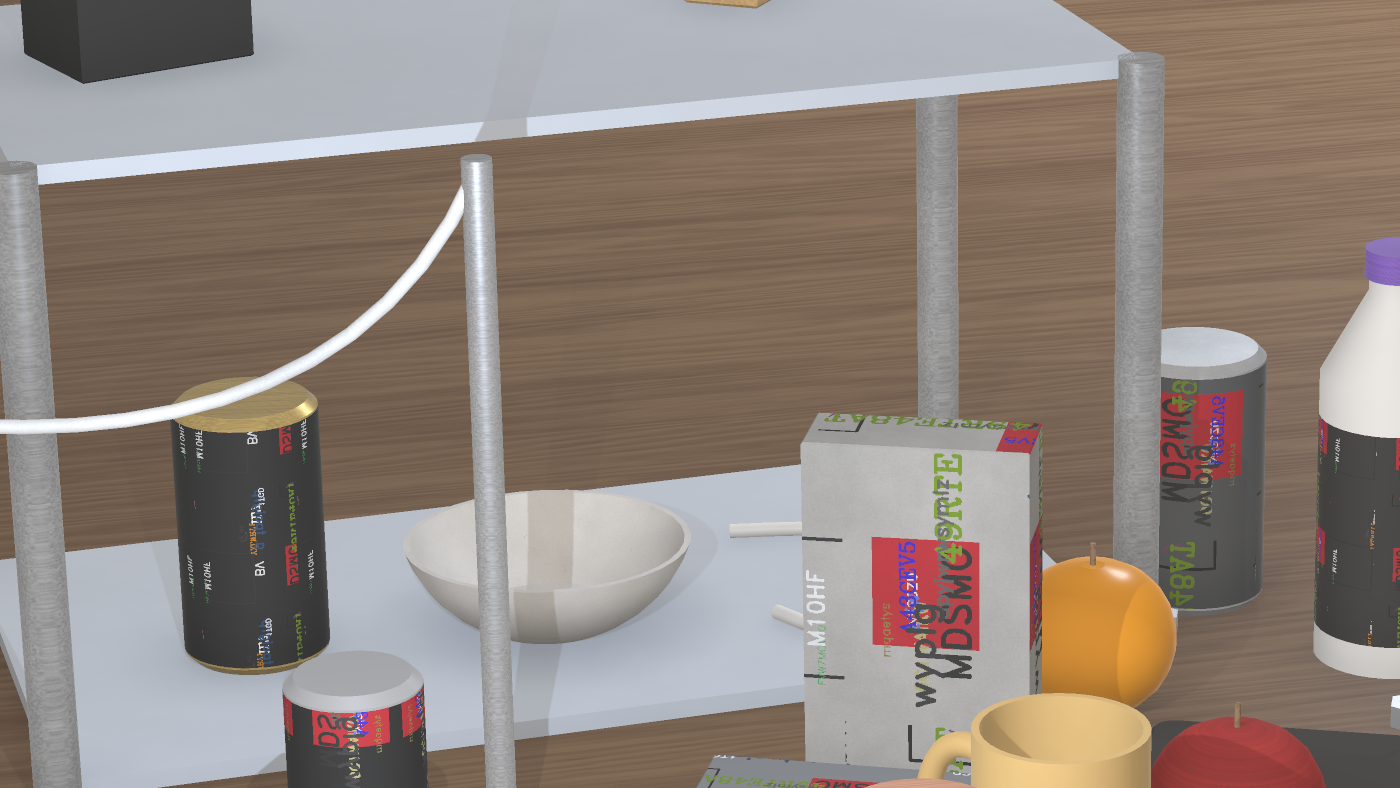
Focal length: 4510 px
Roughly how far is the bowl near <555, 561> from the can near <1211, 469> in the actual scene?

0.31 m.

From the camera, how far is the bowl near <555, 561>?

2.12 m.

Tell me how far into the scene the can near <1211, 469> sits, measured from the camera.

2.07 m.

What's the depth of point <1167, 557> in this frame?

2.08 m.

